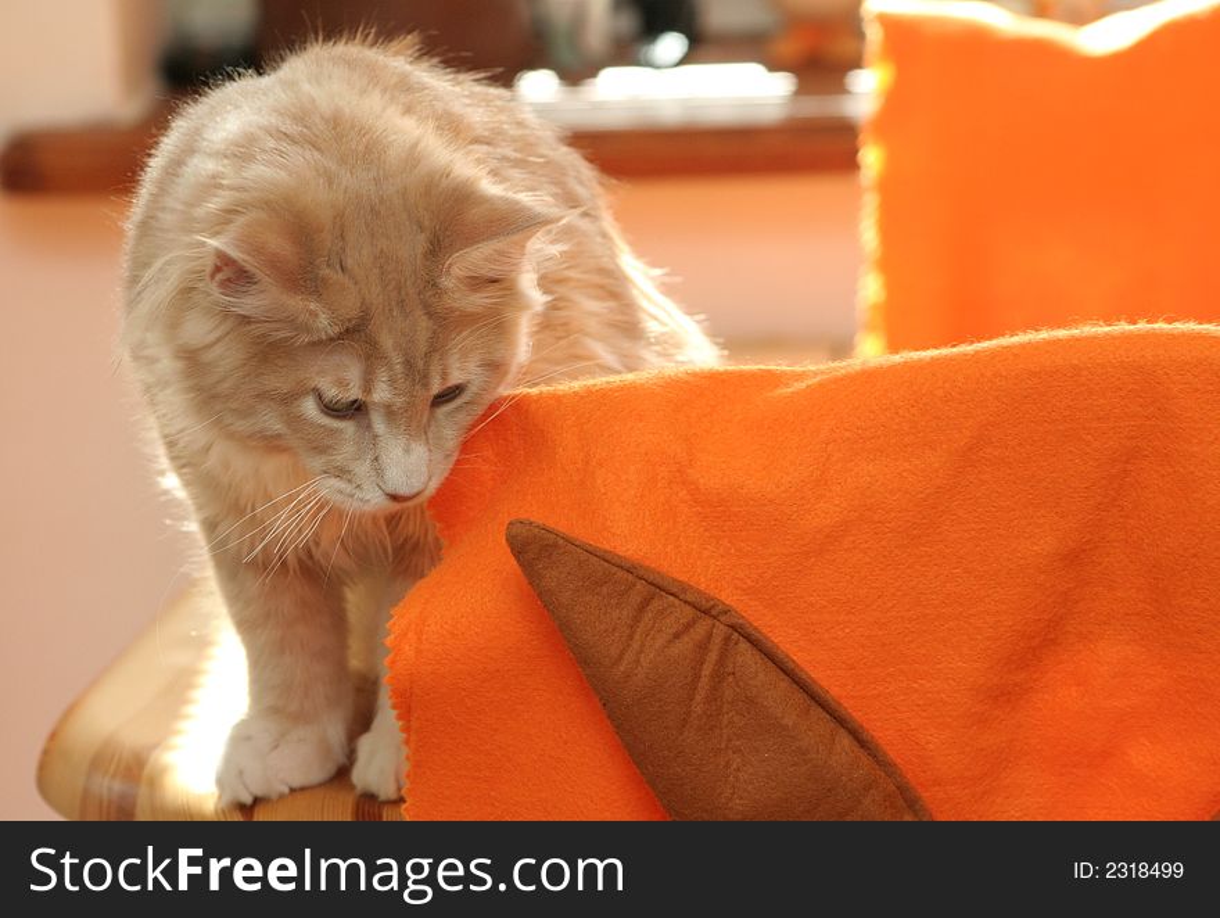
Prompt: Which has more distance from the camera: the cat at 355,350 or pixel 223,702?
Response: Pixel 223,702

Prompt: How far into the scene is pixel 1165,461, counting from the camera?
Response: 617mm

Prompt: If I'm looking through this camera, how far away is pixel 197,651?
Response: 844mm

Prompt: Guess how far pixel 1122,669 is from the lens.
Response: 627mm

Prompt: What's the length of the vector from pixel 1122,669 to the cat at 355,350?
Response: 248mm

